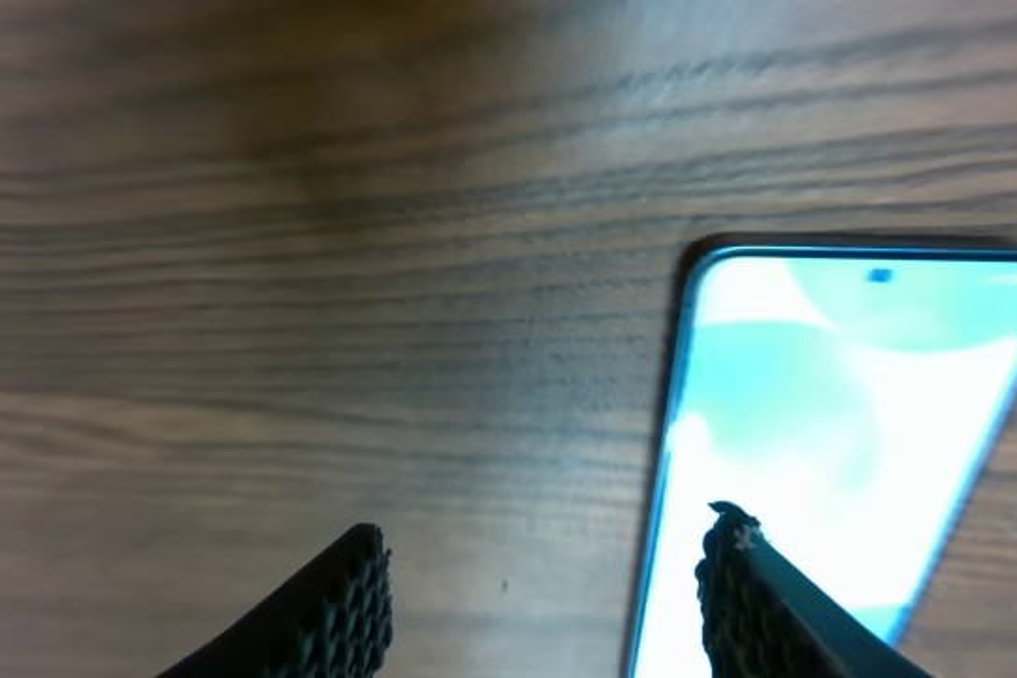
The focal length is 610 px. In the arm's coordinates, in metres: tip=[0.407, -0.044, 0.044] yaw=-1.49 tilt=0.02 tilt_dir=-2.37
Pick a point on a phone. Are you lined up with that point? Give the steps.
Phone: at (854, 351)
Spot straight below the gripper: (521, 383)
Gap right in the image ~ 0.071 m
Gap up in the image ~ 0.013 m
Image right, in the arm's axes = (cos(yaw), sin(yaw)) = (cos(-1.49), sin(-1.49)) = (0.081, -0.997)
Image up, in the arm's axes = (-sin(yaw), cos(yaw)) = (0.997, 0.081)
Move = gap right * image right + gap up * image up = 0.071 * (0.081, -0.997) + 0.013 * (0.997, 0.081) = (0.019, -0.070) m
Goal = tip + move = (0.407, -0.044) + (0.019, -0.070) = (0.426, -0.114) m
Length of the move = sqrt(0.019**2 + (-0.070)**2) = 0.073 m
Lined up (within 0.02 m)? 0.073 >= 0.02, so no
